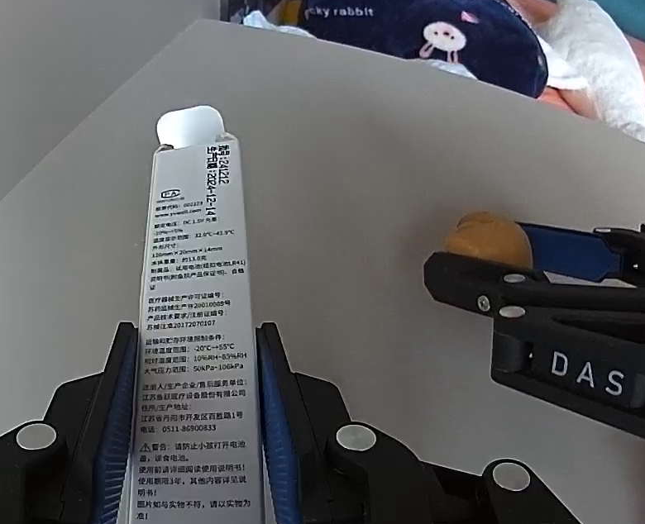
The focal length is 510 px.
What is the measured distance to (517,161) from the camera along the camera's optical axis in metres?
0.293

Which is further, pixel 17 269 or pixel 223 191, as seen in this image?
pixel 17 269

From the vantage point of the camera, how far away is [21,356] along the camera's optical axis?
6.34 inches

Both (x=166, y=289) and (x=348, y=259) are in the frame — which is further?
(x=348, y=259)

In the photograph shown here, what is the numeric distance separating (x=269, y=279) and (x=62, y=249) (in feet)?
0.294

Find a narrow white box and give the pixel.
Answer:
(194, 404)

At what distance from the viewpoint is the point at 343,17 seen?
1.671 ft

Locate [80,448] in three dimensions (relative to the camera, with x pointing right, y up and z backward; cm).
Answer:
(-3.7, -3.1, -7.1)

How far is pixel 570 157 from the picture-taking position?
0.309 metres

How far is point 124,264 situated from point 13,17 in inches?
4.84

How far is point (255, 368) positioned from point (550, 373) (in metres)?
0.067

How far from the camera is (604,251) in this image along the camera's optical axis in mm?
175

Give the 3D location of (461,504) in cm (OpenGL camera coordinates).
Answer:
(2.4, -3.9, -7.5)

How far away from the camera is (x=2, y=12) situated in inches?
6.61

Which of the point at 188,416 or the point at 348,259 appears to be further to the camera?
the point at 348,259

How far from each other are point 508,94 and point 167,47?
0.253 m

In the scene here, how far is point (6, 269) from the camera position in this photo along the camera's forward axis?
0.602ft

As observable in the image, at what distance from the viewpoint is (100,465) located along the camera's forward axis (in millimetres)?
70
